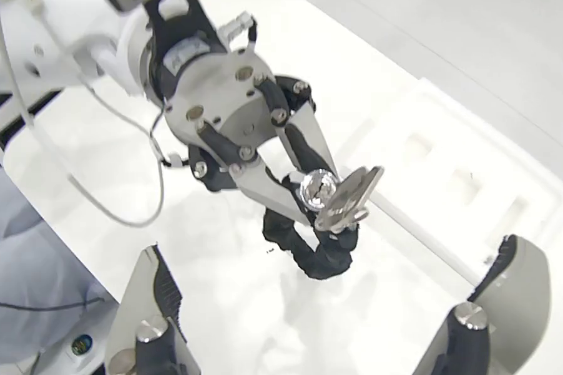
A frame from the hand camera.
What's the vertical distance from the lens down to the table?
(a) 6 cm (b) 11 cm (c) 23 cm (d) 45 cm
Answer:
d
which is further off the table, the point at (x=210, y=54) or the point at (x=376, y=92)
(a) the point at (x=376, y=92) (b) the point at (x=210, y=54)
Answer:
b
